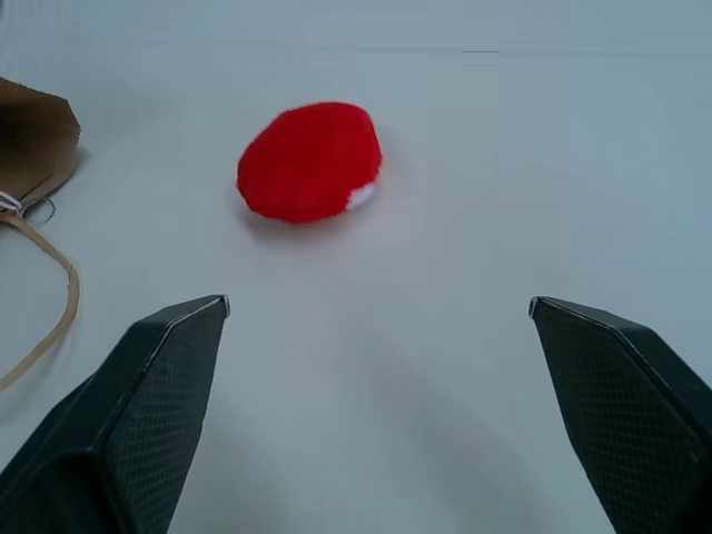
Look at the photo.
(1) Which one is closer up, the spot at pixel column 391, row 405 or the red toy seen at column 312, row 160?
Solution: The spot at pixel column 391, row 405
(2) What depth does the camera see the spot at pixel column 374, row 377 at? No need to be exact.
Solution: 15 cm
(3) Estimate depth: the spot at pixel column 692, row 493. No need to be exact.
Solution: 6 cm
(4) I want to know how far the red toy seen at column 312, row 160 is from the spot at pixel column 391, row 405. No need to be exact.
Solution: 10 cm
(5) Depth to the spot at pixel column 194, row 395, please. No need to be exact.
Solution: 8 cm
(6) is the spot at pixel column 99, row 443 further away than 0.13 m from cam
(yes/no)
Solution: No
